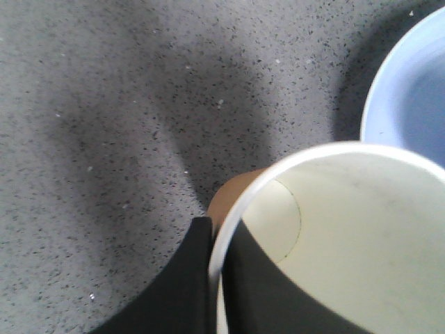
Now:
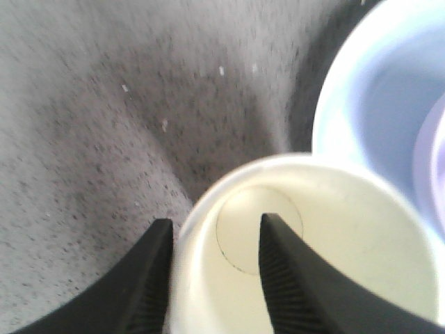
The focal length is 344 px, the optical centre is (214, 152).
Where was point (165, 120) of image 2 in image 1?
[222, 100]
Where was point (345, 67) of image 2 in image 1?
[396, 66]
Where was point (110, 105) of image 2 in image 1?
[174, 82]
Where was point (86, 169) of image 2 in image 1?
[147, 137]
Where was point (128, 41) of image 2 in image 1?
[196, 28]
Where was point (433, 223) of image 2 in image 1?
out of view
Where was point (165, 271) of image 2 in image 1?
on the gripper
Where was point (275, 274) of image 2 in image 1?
on the gripper
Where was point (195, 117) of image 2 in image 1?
[250, 101]
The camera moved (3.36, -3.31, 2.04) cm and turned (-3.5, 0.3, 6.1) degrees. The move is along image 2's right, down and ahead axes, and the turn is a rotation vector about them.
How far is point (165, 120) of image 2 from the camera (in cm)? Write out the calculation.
Match in image 1: (222, 100)
Lens distortion: small
With the camera's turn undone = (222, 100) rotated by (3.5, -0.3, -6.1) degrees = (214, 78)
Shift in x = 214 - 165 = 49 px
Pixels from centre = 214 - 214 = 0 px
Depth = (focal length · move right - pixels from centre · move ahead) / shift = (344 · 3.36 - 0 · 2.04) / 49 = (1155.84 - 0) / 49 = 1155.84 / 49 = 23.6 cm
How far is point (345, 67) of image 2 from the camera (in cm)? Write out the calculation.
Match in image 1: (396, 66)
Lens distortion: small
With the camera's turn undone = (396, 66) rotated by (3.5, -0.3, -6.1) degrees = (386, 24)
Shift in y = 24 - 67 = -43 px
Pixels from centre = 24 - 152 = -128 px
Depth = (focal length · move down - pixels from centre · move ahead) / shift = (344 · (-3.31) - (-128) · 2.04) / (-43) = (-1138.64 - (-261.12)) / (-43) = -877.52 / (-43) = 20.4 cm
